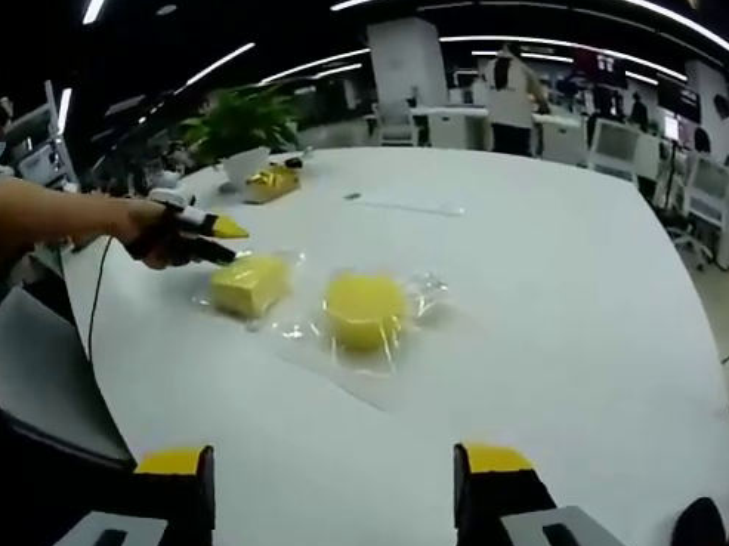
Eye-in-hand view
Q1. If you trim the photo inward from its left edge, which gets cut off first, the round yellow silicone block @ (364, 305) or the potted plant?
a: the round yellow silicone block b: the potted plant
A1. b

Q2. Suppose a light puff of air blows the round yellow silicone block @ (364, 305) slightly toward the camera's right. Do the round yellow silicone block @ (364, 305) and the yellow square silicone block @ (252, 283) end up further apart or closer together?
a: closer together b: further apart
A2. b

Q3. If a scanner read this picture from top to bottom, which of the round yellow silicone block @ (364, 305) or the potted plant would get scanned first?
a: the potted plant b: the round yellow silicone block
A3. a

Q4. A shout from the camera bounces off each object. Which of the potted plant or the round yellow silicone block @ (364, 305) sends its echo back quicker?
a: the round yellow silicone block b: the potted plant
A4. a

